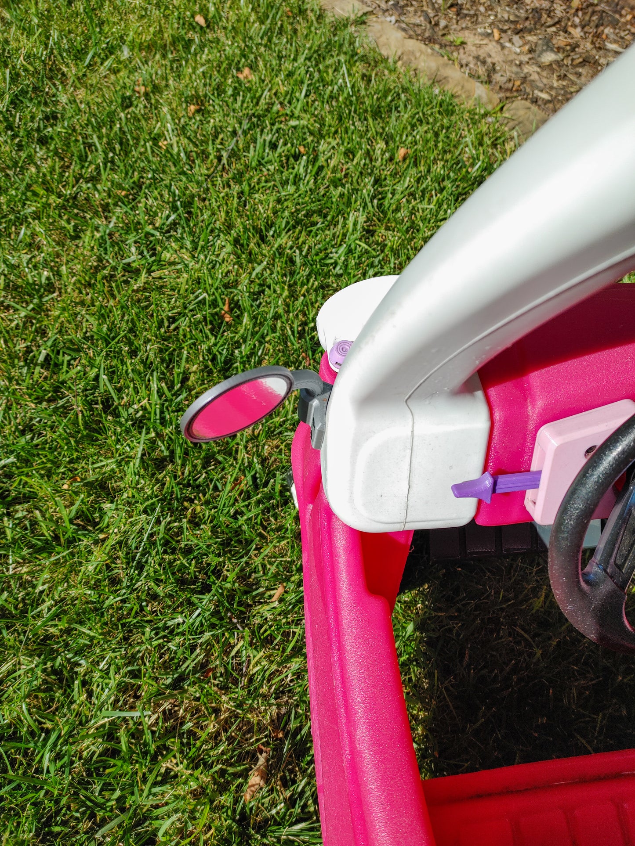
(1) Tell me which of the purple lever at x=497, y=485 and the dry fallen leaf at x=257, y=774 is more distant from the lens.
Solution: The dry fallen leaf
